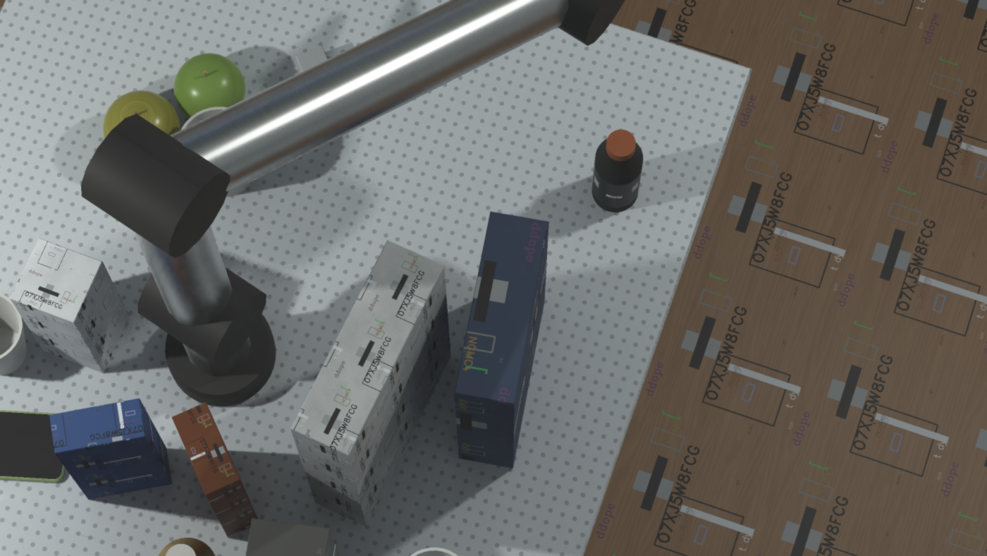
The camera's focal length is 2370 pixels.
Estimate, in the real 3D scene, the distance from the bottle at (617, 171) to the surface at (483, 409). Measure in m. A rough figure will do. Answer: The distance is about 0.3 metres.
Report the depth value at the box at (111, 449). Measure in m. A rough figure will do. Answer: Around 2.3 metres.
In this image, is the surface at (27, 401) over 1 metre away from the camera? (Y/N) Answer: Y.
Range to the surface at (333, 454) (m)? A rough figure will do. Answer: Approximately 2.2 metres.
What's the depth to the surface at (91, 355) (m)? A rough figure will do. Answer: Approximately 2.4 metres.
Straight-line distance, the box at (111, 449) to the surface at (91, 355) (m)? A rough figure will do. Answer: Somewhere around 0.2 metres.
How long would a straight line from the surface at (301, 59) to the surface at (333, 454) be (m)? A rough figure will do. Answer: approx 0.6 metres
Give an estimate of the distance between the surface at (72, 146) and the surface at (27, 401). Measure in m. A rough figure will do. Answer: Somewhere around 0.3 metres.
